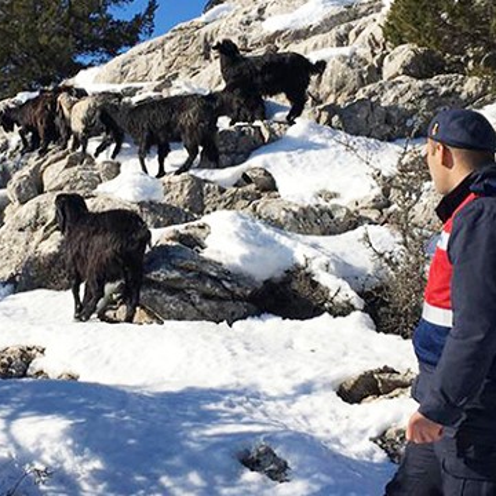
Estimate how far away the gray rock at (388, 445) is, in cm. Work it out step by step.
Edge pixels: (372, 437), (398, 464)
Physical size ≈ 25.6 cm
Size in the image = √((398 - 372)² + (464 - 437)²) = 37 px
Focal length ≈ 780 px
Distance from the camera = focal length × physical size / size in the image = 780 × 25.6 / 37 = 539.7 cm
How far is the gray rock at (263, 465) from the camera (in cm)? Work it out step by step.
Edge pixels: (242, 450), (289, 480)
Physical size ≈ 35.2 cm
Size in the image = √((289 - 242)² + (480 - 450)²) = 56 px
Distance from the camera = focal length × physical size / size in the image = 780 × 35.2 / 56 = 490.3 cm
